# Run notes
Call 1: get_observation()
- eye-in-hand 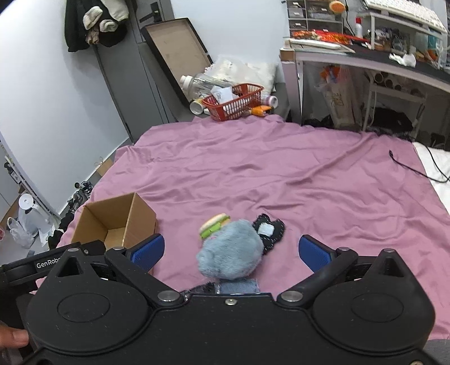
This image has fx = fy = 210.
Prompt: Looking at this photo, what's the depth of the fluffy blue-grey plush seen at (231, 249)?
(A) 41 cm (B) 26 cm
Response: (B)

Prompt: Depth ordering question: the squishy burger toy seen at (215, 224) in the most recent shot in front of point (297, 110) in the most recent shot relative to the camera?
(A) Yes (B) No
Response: (A)

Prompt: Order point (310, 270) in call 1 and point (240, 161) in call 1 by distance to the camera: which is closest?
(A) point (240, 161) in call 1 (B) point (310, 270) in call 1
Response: (B)

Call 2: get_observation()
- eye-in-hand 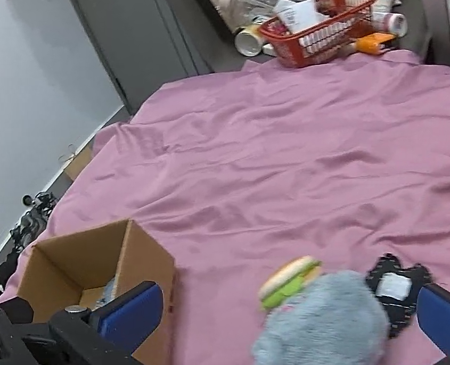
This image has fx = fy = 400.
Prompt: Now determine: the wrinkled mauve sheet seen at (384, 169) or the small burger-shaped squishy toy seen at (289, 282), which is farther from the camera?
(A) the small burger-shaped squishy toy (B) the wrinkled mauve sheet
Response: (B)

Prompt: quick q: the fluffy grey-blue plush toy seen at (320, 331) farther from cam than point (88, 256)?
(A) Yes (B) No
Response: (B)

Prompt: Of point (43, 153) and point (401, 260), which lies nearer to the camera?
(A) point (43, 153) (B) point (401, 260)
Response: (B)

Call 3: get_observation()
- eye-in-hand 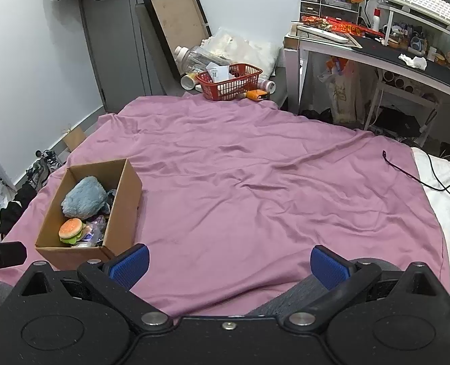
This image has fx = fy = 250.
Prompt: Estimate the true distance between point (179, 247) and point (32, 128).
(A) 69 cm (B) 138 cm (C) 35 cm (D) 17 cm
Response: (B)

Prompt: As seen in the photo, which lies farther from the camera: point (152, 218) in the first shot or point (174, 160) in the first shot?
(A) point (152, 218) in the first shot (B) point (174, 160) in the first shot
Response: (B)

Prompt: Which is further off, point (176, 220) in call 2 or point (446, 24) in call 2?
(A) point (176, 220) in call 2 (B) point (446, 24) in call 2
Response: (B)

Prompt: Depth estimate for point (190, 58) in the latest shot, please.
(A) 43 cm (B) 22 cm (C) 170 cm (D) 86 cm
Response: (D)

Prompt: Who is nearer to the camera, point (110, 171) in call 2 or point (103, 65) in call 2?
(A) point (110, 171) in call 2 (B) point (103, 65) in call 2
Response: (A)

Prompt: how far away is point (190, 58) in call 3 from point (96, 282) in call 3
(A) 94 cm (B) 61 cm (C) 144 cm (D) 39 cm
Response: (A)

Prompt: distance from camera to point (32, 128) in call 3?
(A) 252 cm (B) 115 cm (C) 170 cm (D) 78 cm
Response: (B)

